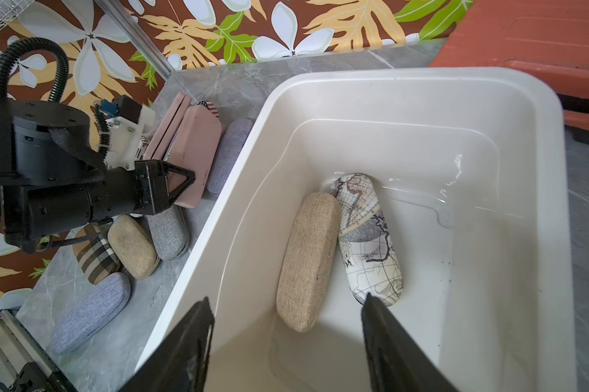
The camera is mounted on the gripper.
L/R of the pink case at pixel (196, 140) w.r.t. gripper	left
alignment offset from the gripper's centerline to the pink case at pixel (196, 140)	14.8 centimeters to the left, then 4.5 centimeters down
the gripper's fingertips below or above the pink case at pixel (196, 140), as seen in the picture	below
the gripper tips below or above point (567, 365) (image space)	above
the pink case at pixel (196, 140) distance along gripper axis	33.9 centimeters
